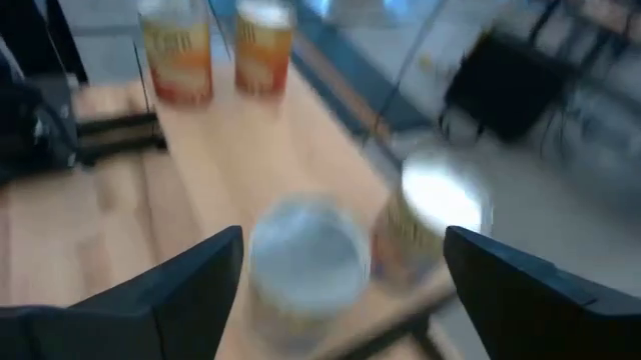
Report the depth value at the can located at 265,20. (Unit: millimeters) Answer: 334 mm.
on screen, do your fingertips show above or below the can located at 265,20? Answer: Below.
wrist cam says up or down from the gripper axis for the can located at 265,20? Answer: Up.
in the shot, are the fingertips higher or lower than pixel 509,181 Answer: Lower.
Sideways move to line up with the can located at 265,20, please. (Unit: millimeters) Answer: Left: 66 mm.
